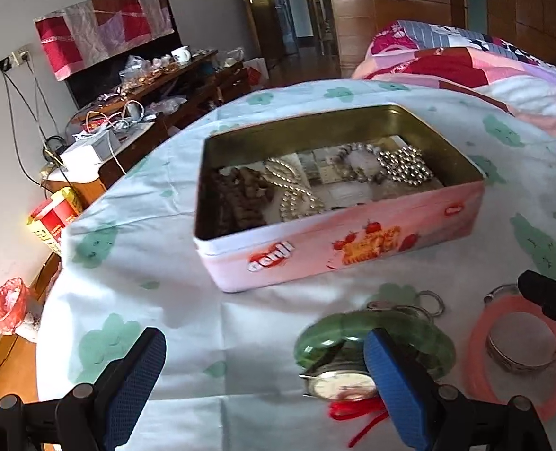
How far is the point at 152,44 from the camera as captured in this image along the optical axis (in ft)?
4.49

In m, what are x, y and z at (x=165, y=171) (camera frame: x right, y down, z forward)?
(-0.126, -0.063, 0.309)

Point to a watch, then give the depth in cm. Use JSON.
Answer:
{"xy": [344, 385], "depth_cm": 10.9}

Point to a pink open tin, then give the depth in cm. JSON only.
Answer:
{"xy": [346, 244], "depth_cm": 17.2}

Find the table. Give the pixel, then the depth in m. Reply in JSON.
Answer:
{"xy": [186, 352], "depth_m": 0.148}

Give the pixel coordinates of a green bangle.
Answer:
(352, 325)

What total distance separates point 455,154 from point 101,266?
29.6 centimetres

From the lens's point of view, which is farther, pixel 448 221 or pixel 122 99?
pixel 122 99

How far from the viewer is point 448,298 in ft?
0.51

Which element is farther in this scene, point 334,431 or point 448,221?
point 448,221

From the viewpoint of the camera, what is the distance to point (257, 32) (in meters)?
2.66

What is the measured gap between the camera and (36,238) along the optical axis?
1.03 metres

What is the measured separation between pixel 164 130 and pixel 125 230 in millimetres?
1188

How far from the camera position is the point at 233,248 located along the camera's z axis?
0.16 m

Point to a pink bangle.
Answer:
(516, 352)

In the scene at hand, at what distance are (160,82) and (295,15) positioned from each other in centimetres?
411.1

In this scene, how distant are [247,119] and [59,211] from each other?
1045 millimetres

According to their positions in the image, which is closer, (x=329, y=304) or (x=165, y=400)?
(x=165, y=400)

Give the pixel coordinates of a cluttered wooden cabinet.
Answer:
(147, 107)

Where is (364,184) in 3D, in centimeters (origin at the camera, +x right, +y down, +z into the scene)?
(7.5, -3.6, 24.5)

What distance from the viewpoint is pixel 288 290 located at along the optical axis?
0.589ft

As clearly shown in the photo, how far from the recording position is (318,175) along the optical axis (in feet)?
0.87

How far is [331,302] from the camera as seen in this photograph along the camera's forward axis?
0.552ft
